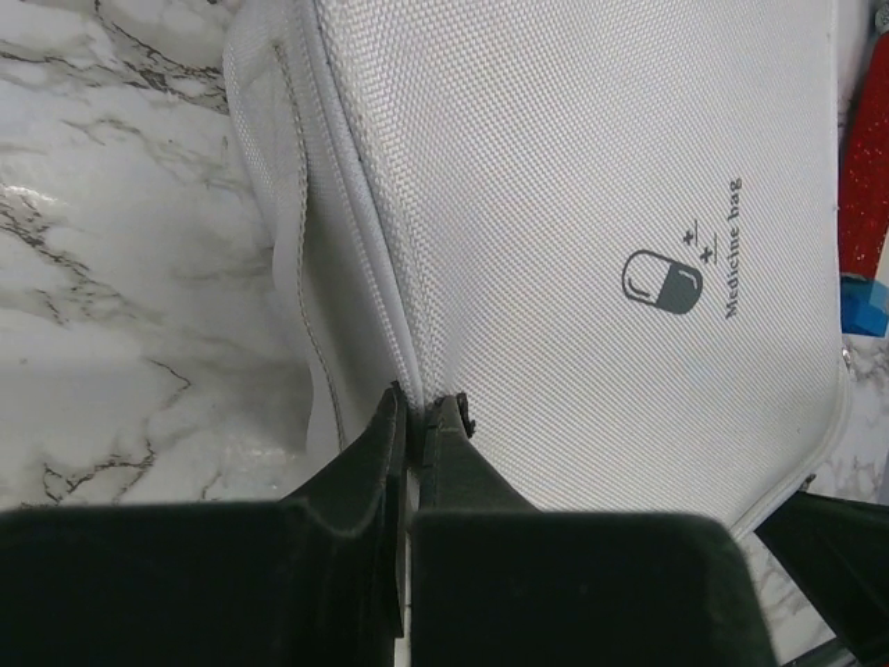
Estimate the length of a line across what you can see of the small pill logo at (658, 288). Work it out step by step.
Real size ≈ 1.7 cm
Opposite edges: (652, 306), (670, 259)
Size in the image = √((670 - 652)² + (306 - 259)²) = 50 px
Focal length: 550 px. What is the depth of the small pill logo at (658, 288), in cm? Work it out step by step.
Depth = focal length × real size / size in the image = 550 × 1.7 / 50 = 18.7 cm
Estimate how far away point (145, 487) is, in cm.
18.4
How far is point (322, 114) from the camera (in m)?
0.125
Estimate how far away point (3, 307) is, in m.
0.156
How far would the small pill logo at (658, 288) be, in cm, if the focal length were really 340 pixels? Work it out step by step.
Depth = focal length × real size / size in the image = 340 × 1.7 / 50 = 11.6 cm
